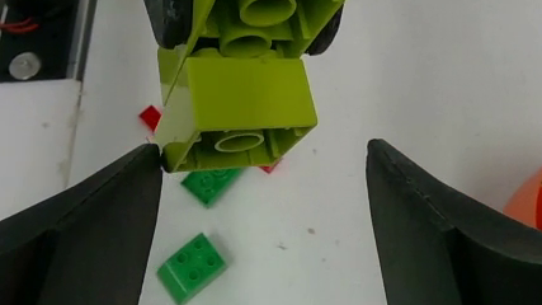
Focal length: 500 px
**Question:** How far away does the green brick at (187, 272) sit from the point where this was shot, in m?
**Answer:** It's roughly 0.376 m from the lens.

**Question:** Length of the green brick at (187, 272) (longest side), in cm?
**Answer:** Probably 4.7 cm.

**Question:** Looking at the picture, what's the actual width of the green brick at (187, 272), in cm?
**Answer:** I'd put it at 3.2 cm.

